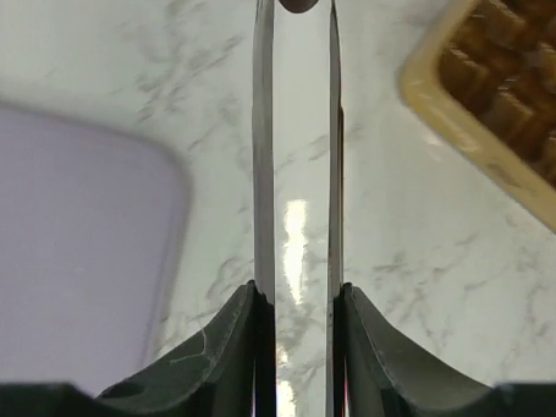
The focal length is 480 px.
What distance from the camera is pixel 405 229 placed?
0.319 m

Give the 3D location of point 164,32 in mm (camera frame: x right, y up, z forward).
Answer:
(-68, 105, 295)

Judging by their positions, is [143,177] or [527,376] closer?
[143,177]

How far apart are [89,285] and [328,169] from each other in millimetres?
168

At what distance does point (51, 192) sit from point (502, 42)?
0.948ft

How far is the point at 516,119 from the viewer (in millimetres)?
300

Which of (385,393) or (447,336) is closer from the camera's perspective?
(385,393)

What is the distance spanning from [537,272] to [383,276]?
114 mm

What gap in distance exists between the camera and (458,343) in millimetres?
332

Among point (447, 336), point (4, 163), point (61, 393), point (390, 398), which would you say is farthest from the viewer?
point (447, 336)

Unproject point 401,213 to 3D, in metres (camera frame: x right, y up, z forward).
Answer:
(0.083, -0.003, 0.318)

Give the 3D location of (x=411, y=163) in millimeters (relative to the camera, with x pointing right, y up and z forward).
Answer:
(89, 30, 315)

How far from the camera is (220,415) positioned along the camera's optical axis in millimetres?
76

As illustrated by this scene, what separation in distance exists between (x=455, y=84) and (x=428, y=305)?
14.9cm

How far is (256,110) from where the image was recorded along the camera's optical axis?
0.994ft

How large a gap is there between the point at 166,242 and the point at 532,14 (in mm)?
259

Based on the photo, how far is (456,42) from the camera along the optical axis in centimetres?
29.8

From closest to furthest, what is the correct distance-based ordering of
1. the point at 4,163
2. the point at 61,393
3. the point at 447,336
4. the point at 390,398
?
the point at 61,393, the point at 390,398, the point at 4,163, the point at 447,336

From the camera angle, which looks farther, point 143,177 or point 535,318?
point 535,318

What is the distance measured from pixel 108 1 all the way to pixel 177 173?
4.21 inches

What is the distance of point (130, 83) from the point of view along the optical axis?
0.296m

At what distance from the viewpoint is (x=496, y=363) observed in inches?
13.23

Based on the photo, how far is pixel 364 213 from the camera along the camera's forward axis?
0.316 m
